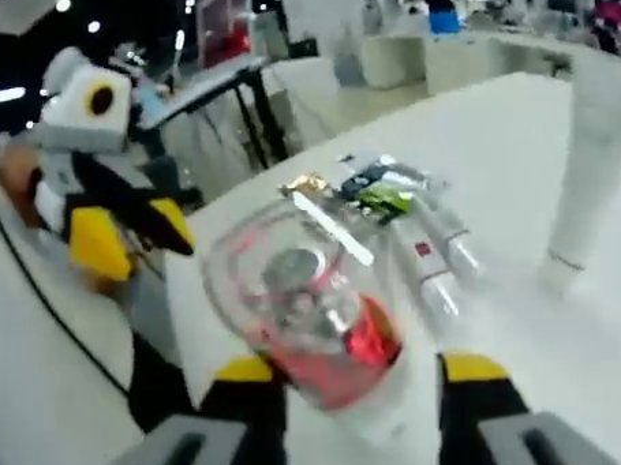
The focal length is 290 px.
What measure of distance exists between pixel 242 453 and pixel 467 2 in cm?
595.2

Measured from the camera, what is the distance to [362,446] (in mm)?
148

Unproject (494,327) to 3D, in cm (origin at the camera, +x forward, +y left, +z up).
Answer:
(17.6, -13.7, -7.5)

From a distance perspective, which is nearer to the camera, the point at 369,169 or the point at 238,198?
the point at 369,169

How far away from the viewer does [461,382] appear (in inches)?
3.06

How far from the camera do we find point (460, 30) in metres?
2.075

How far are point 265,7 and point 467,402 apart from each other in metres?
5.744

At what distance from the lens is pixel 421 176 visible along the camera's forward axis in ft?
1.147

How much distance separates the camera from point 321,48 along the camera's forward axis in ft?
12.137

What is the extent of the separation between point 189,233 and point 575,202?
26.3 centimetres

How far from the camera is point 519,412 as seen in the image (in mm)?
53

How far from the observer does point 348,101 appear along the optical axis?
10.576 feet

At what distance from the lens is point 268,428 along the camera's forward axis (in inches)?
2.45

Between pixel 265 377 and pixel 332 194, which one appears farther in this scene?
pixel 332 194

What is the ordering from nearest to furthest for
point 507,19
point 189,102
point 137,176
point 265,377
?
point 265,377
point 137,176
point 189,102
point 507,19

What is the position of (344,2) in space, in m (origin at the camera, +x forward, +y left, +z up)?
(3.297, -0.333, 3.519)

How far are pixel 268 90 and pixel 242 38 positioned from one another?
133.5 cm

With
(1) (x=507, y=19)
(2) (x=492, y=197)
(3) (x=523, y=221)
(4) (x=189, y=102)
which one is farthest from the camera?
(1) (x=507, y=19)

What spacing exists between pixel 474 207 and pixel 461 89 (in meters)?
0.528

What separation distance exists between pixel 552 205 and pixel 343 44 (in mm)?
4471

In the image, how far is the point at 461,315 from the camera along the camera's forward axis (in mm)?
195

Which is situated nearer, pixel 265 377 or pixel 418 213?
pixel 265 377

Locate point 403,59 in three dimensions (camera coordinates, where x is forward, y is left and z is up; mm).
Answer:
(3031, -1097, 2238)
